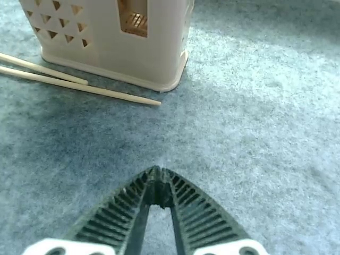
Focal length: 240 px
Operator: Quick one: depth of the basket at pixel (x=106, y=31)?
Robot: approximately 19.5 cm
Operator: Work out how far the point at (x=213, y=14) is from the camera's viewpoint.
Robot: approximately 31.4 cm
Operator: Nearer to camera: the point at (x=269, y=219), or the point at (x=225, y=147)?
Robot: the point at (x=269, y=219)
Operator: From the camera's point of view, is the point at (x=299, y=164) more than 16 cm away? True or false?
Robot: true
Operator: Compare the point at (x=41, y=223) with the point at (x=87, y=76): which one is closer to the camera?
Robot: the point at (x=41, y=223)
Operator: The point at (x=64, y=228) — depth?
Robot: approximately 15.9 cm
